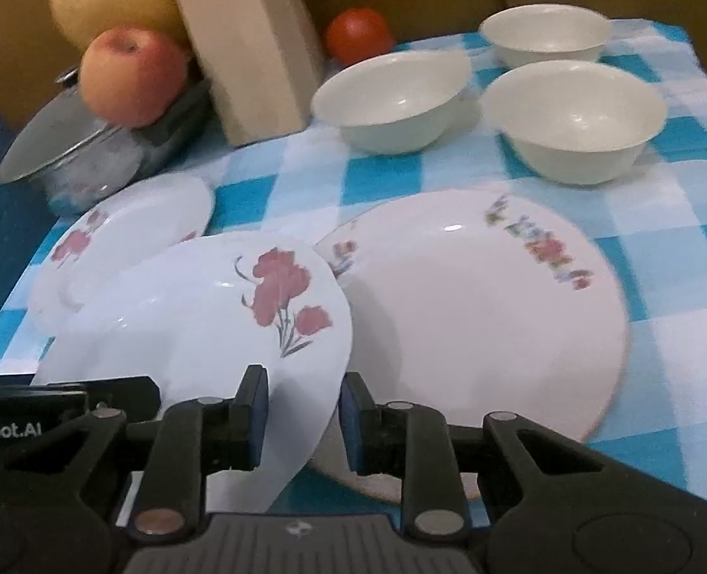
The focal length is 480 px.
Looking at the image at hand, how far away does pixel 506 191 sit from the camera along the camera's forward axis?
0.894 feet

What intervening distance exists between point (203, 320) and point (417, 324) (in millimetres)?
98

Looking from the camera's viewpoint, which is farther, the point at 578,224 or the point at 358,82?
the point at 358,82

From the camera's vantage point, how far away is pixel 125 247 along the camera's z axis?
1.113 ft

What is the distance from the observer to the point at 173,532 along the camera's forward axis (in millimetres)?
53

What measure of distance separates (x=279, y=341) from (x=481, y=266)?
11.4 centimetres

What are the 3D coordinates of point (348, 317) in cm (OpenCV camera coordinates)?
(-0.2, 1.0, 15.9)

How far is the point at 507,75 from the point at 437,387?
209mm

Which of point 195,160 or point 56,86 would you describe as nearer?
point 195,160

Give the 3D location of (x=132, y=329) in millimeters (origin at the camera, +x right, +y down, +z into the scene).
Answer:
(-99, 20, 199)

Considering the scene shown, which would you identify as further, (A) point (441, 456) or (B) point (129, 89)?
(B) point (129, 89)

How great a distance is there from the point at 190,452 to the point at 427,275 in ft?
0.60

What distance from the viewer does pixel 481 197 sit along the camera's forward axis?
25.4 cm

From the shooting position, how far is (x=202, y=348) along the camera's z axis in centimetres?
18.3

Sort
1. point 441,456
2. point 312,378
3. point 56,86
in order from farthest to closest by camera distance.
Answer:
point 56,86 → point 312,378 → point 441,456

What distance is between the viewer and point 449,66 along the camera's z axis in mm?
321

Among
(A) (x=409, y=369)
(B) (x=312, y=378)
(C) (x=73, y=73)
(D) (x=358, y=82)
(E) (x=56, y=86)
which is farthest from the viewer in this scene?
(E) (x=56, y=86)

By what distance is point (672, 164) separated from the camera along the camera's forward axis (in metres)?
0.25

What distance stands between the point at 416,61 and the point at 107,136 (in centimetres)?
25.6

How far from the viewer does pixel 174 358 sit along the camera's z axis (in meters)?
0.18

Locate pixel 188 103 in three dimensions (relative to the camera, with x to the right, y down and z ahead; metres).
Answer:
(-0.125, -0.142, 0.334)

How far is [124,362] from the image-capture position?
0.620 feet
